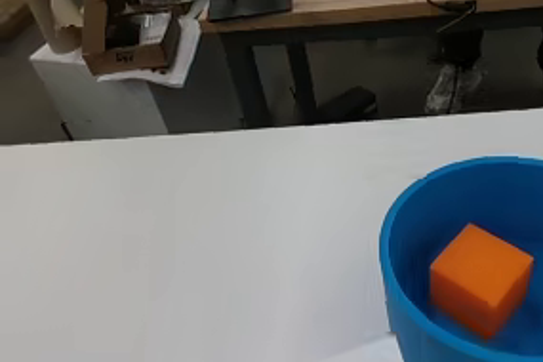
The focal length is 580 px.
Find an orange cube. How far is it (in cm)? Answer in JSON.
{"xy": [481, 277], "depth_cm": 40.6}
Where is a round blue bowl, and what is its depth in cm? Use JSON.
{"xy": [410, 250], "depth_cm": 43.6}
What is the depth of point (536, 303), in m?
0.437
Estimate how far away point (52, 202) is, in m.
0.617
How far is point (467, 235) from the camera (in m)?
0.433
